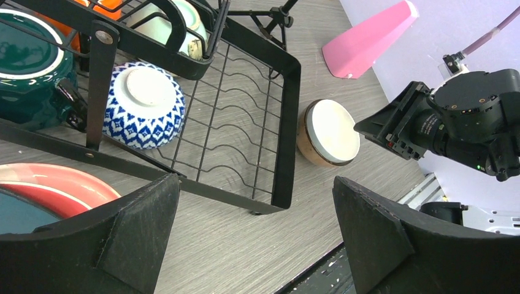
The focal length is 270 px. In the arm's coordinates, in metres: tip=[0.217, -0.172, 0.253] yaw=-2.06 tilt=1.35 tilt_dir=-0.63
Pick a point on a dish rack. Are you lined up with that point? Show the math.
Dish rack: at (230, 154)
Spot straight below the gripper: (159, 230)
Error right in the image ≈ 0.088 m
Error up in the image ≈ 0.120 m
Image right, in the arm's axes = (cos(yaw), sin(yaw)) = (cos(-2.06), sin(-2.06)) = (-0.470, -0.883)
Image up, in the arm's axes = (-sin(yaw), cos(yaw)) = (0.883, -0.470)
Move = error right × image right + error up × image up = 0.088 × (-0.470, -0.883) + 0.120 × (0.883, -0.470) = (0.065, -0.134) m
Target = tip + move = (0.217, -0.172) + (0.065, -0.134) = (0.282, -0.306) m
Distance to move = √(0.065² + (-0.134)²) = 0.149 m
Lined up (within 0.02 m)? 0.149 ≥ 0.02, so no
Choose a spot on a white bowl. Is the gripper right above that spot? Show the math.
White bowl: at (333, 135)
Spot straight below the gripper: (159, 230)
Error right in the image ≈ 0.249 m
Error up in the image ≈ 0.168 m
Image right, in the arm's axes = (cos(yaw), sin(yaw)) = (cos(-2.06), sin(-2.06)) = (-0.470, -0.883)
Image up, in the arm's axes = (-sin(yaw), cos(yaw)) = (0.883, -0.470)
Move = error right × image right + error up × image up = 0.249 × (-0.470, -0.883) + 0.168 × (0.883, -0.470) = (0.031, -0.299) m
Target = tip + move = (0.217, -0.172) + (0.031, -0.299) = (0.248, -0.471) m
Distance to move = √(0.031² + (-0.299)²) = 0.301 m
Lined up (within 0.02 m)? 0.301 ≥ 0.02, so no
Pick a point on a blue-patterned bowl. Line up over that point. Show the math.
Blue-patterned bowl: at (145, 104)
Spot straight below the gripper: (159, 230)
Error right in the image ≈ -0.052 m
Error up in the image ≈ 0.124 m
Image right, in the arm's axes = (cos(yaw), sin(yaw)) = (cos(-2.06), sin(-2.06)) = (-0.470, -0.883)
Image up, in the arm's axes = (-sin(yaw), cos(yaw)) = (0.883, -0.470)
Move = error right × image right + error up × image up = -0.052 × (-0.470, -0.883) + 0.124 × (0.883, -0.470) = (0.134, -0.012) m
Target = tip + move = (0.217, -0.172) + (0.134, -0.012) = (0.351, -0.184) m
Distance to move = √(0.134² + (-0.012)²) = 0.135 m
Lined up already (within 0.02 m)? 0.135 ≥ 0.02, so no
